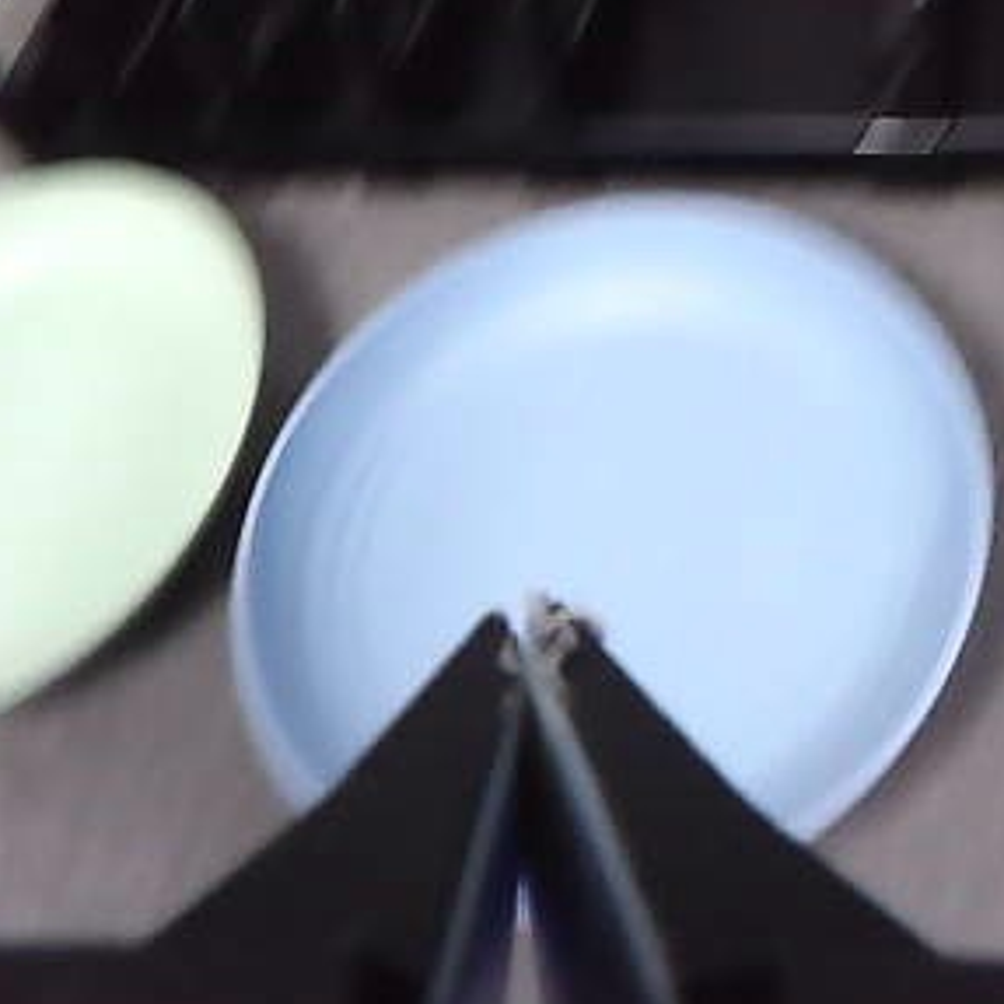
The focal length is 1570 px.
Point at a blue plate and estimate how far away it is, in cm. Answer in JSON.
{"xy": [613, 498], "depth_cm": 43.1}
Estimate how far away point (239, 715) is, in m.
0.436
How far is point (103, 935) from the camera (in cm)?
41.4
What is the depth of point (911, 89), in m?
0.442
